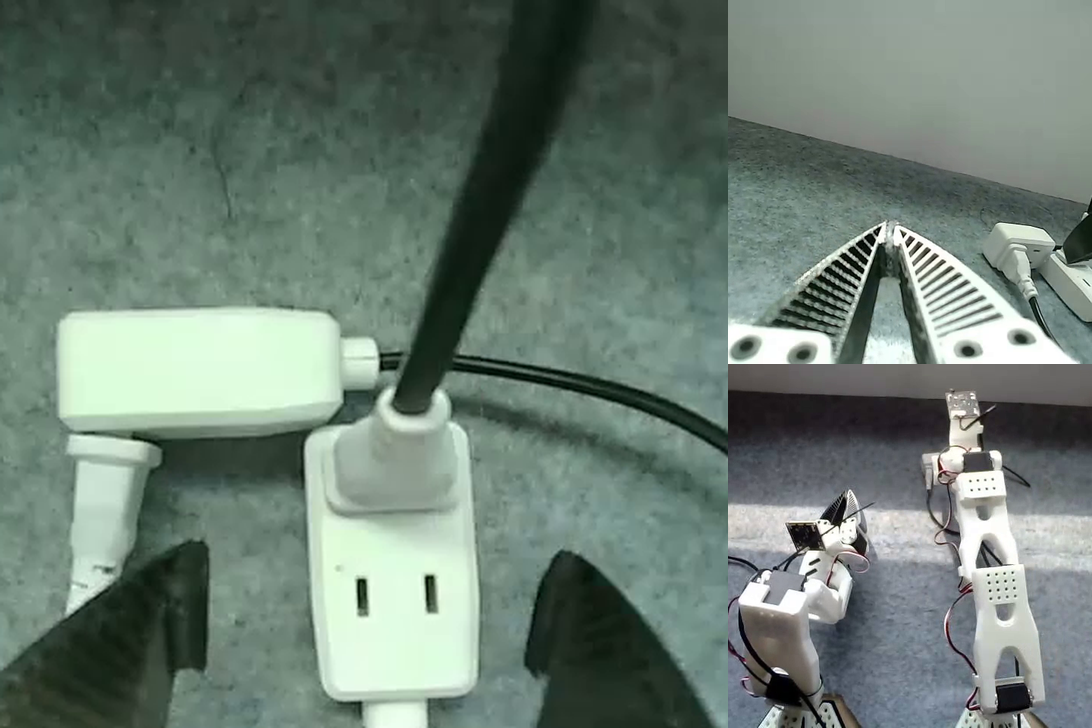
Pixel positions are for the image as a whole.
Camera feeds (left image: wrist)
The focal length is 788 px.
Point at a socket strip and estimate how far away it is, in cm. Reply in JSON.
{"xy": [397, 655], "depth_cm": 13.6}
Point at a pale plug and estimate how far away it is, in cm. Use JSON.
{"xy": [397, 456], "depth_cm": 11.5}
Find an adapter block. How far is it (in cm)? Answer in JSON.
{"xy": [195, 369], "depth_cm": 12.8}
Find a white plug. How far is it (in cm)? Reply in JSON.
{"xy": [111, 497], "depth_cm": 13.2}
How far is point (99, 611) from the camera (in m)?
0.10
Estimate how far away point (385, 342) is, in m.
0.16
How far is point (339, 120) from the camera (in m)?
0.16
